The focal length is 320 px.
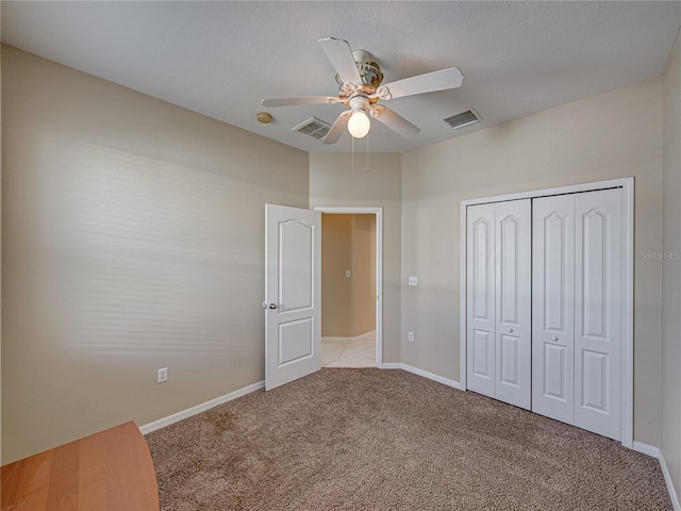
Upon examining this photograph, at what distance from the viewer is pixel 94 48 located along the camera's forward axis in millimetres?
1967

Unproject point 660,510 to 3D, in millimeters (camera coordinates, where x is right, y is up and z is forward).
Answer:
(1772, -1412, 1772)

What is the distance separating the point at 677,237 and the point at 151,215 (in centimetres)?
355

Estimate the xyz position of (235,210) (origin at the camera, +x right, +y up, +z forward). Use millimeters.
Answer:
(-1035, 446, 3158)

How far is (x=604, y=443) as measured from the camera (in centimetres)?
237

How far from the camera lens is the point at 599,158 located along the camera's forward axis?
2475 mm

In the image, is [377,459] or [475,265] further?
[475,265]

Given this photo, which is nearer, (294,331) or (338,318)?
(294,331)

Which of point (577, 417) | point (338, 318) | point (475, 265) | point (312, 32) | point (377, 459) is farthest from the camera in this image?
point (338, 318)

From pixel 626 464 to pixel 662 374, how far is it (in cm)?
65

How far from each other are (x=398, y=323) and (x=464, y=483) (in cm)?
206

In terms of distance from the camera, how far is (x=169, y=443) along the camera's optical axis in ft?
7.84

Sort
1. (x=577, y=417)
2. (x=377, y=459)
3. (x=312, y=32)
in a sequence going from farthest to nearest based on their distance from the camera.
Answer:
(x=577, y=417), (x=377, y=459), (x=312, y=32)

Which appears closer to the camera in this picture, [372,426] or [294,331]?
[372,426]

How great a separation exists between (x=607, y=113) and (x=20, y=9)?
3.78m

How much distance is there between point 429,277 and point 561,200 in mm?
1474

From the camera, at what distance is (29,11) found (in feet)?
5.49

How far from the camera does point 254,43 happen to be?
6.26ft

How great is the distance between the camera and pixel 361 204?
154 inches

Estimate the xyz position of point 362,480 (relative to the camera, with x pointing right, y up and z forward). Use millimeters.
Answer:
(136, -1399, 1988)

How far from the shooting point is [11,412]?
1.94 metres

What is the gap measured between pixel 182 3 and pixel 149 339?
228 cm

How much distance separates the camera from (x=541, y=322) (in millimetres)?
2797
